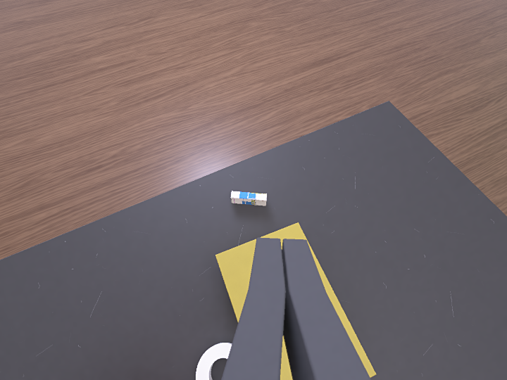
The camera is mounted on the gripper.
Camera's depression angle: 62 degrees
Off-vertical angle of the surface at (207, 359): 90 degrees
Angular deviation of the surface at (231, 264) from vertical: 90 degrees
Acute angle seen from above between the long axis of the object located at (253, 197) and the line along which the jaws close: 3 degrees
